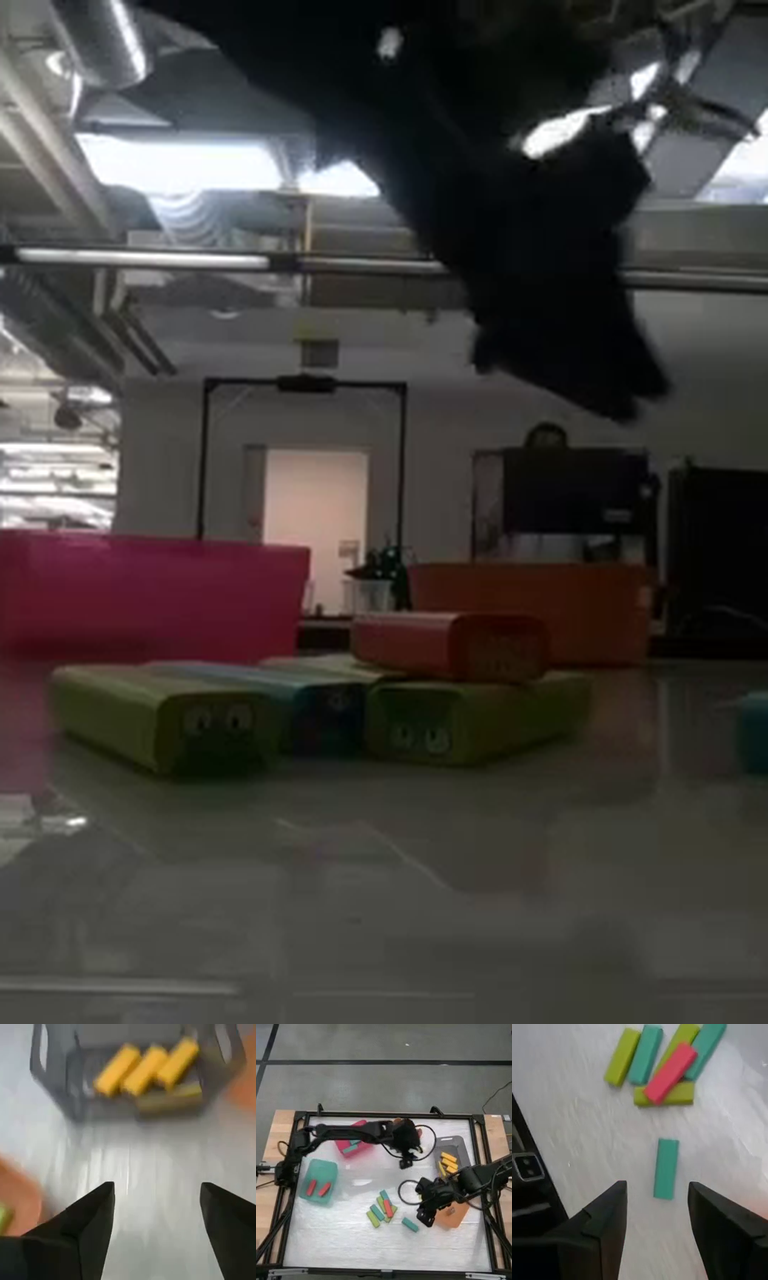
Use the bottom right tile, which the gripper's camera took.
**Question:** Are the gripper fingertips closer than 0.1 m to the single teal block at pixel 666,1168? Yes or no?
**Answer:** no

